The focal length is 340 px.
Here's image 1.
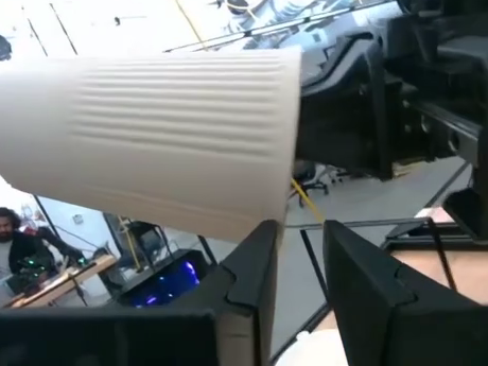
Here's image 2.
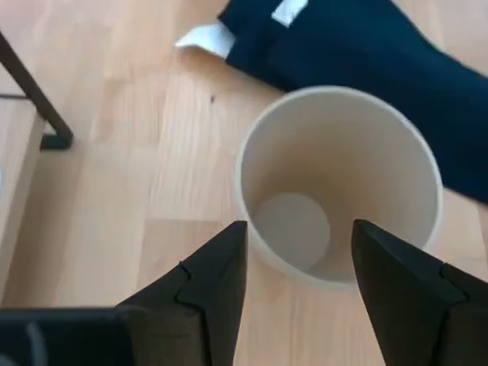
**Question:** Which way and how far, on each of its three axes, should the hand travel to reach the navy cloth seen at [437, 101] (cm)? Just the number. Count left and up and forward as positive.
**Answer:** [-11, +2, +15]

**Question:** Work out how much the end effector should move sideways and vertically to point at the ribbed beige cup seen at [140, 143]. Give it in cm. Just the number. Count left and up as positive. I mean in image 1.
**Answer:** [+5, +3]

